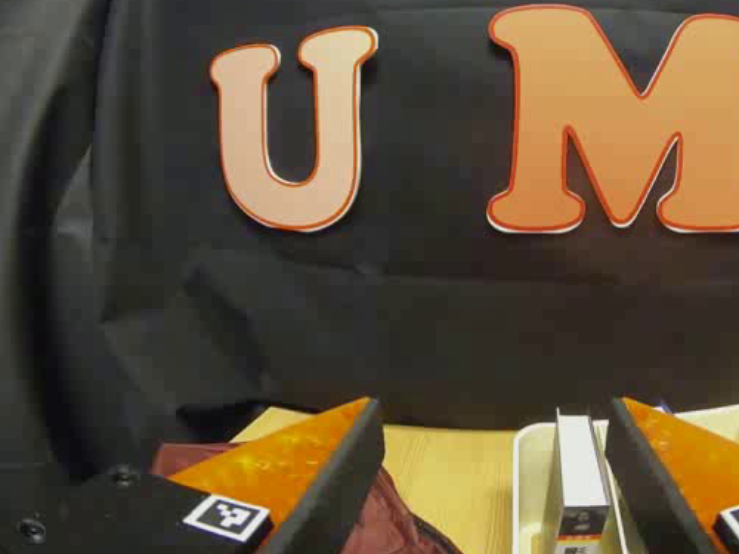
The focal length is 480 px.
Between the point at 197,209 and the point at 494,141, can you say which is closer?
the point at 494,141

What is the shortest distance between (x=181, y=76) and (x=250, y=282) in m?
0.401

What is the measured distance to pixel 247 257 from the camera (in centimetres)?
74.7

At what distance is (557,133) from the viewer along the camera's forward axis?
1.659 ft

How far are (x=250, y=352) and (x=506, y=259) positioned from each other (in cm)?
47.5

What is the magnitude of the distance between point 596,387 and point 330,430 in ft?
2.090

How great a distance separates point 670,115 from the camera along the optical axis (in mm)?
447

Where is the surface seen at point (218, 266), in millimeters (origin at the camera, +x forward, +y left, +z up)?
(768, 255, 11)

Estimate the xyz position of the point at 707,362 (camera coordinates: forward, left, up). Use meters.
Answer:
(0.573, -0.487, -0.174)

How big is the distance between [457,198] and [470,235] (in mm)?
58

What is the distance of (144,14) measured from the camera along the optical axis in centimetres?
67.4

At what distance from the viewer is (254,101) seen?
2.122 feet

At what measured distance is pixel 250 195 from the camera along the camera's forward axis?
2.282 ft

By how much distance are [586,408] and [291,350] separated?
0.474 meters

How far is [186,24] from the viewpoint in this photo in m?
0.658

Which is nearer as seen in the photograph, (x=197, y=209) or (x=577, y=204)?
(x=577, y=204)

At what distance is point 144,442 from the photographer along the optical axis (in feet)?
2.750

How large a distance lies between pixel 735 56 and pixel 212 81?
75.8 cm

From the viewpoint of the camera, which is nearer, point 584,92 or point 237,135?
point 584,92

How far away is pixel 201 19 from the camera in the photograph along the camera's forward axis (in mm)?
646

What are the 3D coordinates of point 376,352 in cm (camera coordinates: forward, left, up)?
(72.9, -0.6, -13.3)
